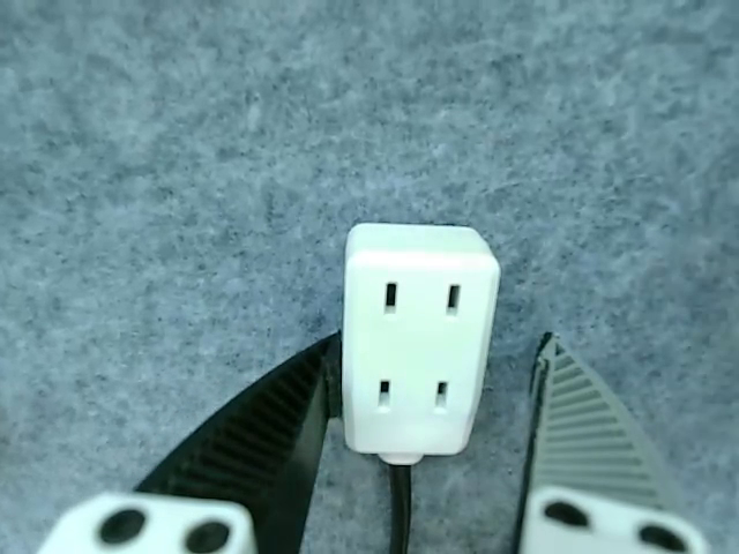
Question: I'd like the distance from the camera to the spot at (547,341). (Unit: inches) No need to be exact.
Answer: Looks like 5 inches.

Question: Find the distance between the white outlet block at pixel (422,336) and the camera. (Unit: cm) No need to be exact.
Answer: It's about 11 centimeters away.

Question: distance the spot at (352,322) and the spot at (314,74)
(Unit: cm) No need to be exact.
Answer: It comes to 5 centimeters.

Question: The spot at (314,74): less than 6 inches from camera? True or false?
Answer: True

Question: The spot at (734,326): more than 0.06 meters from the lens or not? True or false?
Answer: True

